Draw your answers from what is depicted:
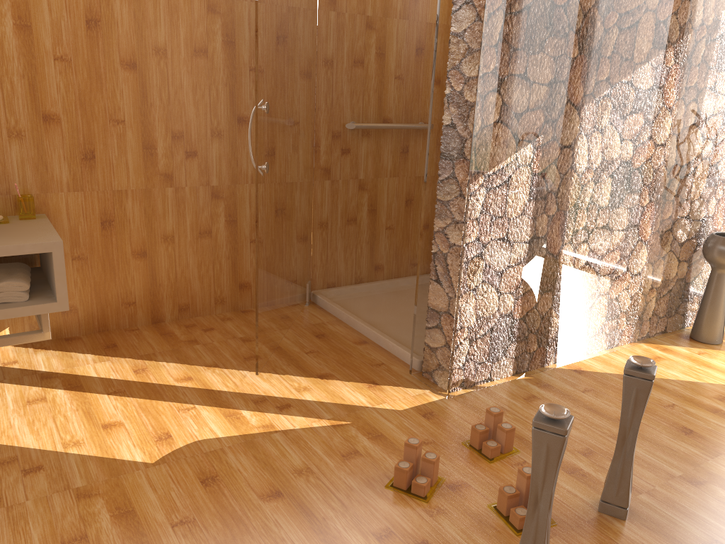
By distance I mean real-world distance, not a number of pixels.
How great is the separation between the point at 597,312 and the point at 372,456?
1352 millimetres

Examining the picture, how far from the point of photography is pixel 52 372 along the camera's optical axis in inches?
98.4

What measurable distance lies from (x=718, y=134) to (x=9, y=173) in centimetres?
314

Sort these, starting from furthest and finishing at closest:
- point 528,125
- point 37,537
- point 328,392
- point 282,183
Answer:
point 282,183
point 328,392
point 528,125
point 37,537

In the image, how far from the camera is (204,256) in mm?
3079

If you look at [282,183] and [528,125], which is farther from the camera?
[282,183]

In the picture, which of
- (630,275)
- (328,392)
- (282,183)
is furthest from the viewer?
(630,275)

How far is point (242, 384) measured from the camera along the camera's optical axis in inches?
97.6

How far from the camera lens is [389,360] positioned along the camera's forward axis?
277cm

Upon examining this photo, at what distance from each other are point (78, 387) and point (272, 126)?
1.24 meters

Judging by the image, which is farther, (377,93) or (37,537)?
(377,93)

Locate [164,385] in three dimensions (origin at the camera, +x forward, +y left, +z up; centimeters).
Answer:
(244, 77, -44)

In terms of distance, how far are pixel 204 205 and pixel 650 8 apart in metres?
2.09

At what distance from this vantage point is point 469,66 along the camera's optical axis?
2131 mm

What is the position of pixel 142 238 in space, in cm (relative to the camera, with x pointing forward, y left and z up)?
(289, 101, 16)

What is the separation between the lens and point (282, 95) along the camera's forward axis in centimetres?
252

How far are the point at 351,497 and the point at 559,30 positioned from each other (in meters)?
1.74

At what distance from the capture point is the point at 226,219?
309 cm

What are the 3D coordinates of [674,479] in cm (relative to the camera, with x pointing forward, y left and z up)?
(201, -100, -66)

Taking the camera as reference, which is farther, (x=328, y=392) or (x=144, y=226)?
(x=144, y=226)

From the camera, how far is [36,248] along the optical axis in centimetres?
221

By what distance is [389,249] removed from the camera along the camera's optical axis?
3.68 m

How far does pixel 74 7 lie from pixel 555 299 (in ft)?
7.50
